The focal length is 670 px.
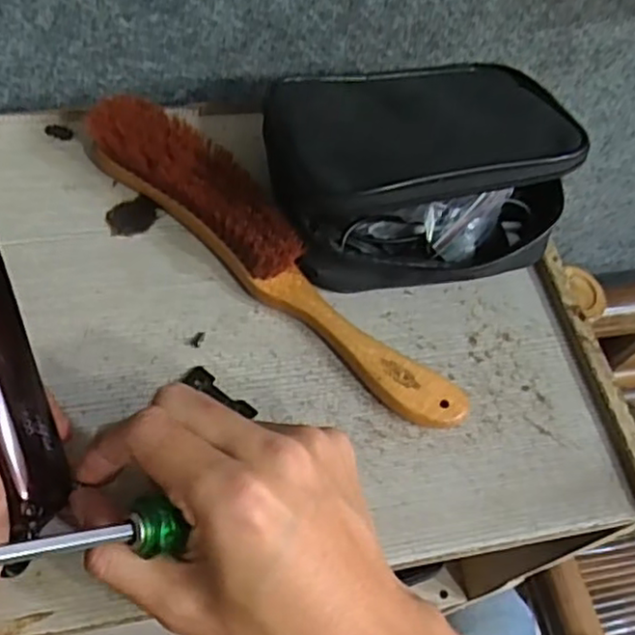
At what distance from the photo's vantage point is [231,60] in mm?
459

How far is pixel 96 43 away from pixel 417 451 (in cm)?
32.0

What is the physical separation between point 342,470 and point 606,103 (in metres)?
0.452

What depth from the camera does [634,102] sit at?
58.0cm

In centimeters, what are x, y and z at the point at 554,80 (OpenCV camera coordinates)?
(19.0, -19.0, 53.9)

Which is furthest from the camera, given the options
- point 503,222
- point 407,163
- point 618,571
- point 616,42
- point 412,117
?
point 618,571

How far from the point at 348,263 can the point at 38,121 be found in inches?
8.66

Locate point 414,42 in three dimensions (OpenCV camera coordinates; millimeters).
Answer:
(70, -197, 482)

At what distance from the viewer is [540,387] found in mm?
371

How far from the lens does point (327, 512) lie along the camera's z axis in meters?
0.258

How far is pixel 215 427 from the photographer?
0.260 meters

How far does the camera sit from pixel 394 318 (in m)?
0.382

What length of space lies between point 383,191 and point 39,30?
24.8cm

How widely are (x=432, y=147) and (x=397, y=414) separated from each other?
0.452 ft

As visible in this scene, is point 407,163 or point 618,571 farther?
point 618,571

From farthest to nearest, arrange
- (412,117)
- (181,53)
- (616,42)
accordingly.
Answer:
1. (616,42)
2. (181,53)
3. (412,117)

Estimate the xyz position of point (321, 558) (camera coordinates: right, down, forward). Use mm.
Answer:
(2, 89, 249)

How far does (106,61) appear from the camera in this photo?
1.444ft

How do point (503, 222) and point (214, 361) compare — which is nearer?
point (214, 361)

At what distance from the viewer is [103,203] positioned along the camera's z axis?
15.65 inches

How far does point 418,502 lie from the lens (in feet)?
1.074

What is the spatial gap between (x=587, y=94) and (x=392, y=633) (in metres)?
0.471

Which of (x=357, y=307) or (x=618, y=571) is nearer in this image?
(x=357, y=307)
